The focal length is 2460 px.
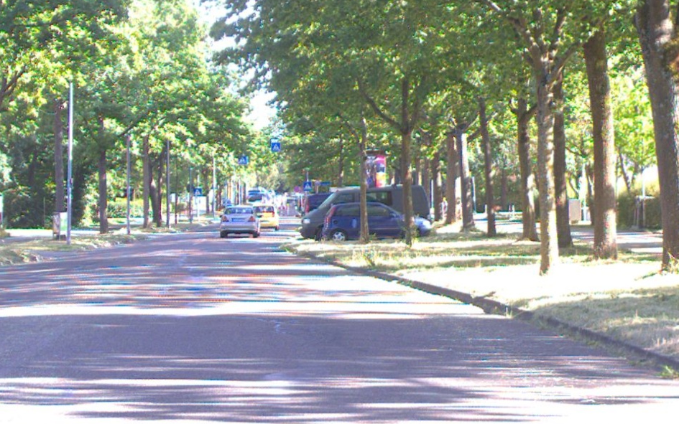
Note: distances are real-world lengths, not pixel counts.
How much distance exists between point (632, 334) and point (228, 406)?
908 centimetres

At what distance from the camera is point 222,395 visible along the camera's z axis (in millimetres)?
18767

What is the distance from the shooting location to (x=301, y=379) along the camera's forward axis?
66.9ft

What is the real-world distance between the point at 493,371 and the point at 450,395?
2.56 meters

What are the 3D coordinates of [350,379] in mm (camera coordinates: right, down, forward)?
(88, 1377, 20386)

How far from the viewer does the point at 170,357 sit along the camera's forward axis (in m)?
23.2

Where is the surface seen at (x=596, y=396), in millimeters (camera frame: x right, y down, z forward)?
(1967, 1400, 18798)

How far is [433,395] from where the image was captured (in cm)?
1882

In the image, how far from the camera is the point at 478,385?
65.4 feet

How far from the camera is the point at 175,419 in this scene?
16.8 meters

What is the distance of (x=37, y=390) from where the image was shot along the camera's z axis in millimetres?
19362

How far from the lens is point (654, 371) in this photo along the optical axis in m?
21.5

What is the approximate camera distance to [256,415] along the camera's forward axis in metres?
17.2

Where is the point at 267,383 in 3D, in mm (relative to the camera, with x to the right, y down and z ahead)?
(-589, 1390, 20070)
